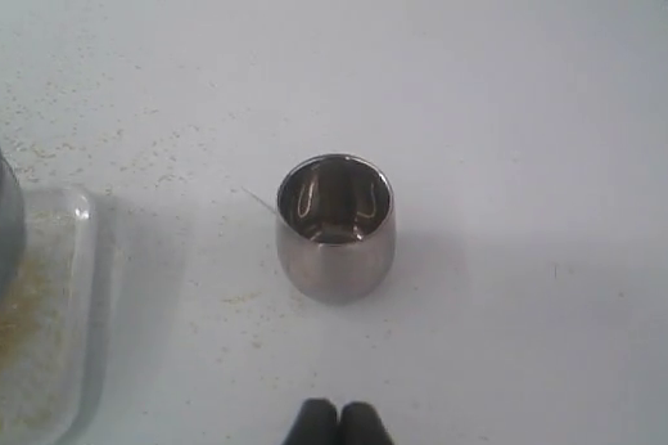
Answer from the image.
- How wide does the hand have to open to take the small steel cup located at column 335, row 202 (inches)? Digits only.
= 3
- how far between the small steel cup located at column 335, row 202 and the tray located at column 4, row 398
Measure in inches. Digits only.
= 9
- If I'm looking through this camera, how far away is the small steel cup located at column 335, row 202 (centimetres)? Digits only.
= 41
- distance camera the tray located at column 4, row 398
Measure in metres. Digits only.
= 0.39
